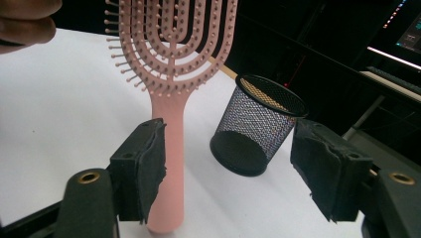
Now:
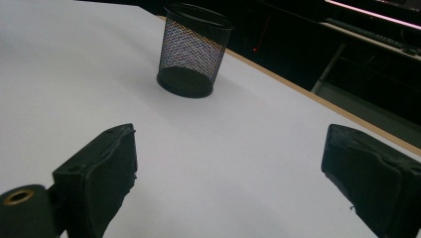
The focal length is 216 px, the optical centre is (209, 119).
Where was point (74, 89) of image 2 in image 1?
hidden
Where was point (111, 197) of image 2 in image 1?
on the gripper
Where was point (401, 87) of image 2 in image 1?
out of view
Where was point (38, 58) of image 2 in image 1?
[96, 107]
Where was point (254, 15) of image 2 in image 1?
[290, 52]
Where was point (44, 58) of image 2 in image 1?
[101, 107]
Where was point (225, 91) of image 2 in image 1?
[276, 160]
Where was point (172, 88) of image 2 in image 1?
[225, 157]
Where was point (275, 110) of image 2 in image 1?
hidden
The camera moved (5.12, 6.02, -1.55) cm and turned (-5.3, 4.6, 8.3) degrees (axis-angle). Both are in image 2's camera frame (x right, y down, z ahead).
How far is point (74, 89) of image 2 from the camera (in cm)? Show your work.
Match in image 1: hidden, so can't triangulate
Depth ≈ 23.6 cm
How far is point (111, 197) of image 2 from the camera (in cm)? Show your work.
Match in image 1: it moves with the camera, so can't triangulate
Depth ≈ 7.0 cm
